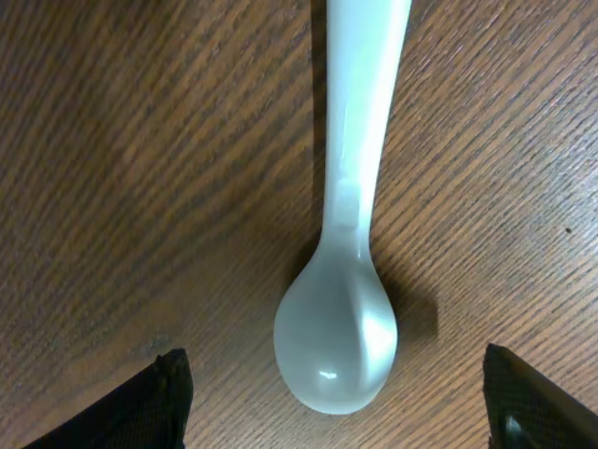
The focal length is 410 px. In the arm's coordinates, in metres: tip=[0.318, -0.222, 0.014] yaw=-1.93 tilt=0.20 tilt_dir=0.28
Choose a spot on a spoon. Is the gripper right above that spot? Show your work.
Spoon: pixel (334, 319)
Going straight down, the gripper lands at: (331, 343)
Gap right in the image ≈ 0.001 m
Gap up in the image ≈ 0.007 m
Image right, in the arm's axes = (cos(yaw), sin(yaw)) = (cos(-1.93), sin(-1.93)) = (-0.352, -0.936)
Image up, in the arm's axes = (-sin(yaw), cos(yaw)) = (0.936, -0.352)
Move = gap right × image right + gap up × image up = 0.001 × (-0.352, -0.936) + 0.007 × (0.936, -0.352) = (0.006, -0.003) m
Goal = tip + move = (0.318, -0.222) + (0.006, -0.003) = (0.324, -0.225) m
Distance to move = √(0.006² + (-0.003)²) = 0.007 m
Lined up (within 0.02 m)? 0.007 < 0.02, so yes
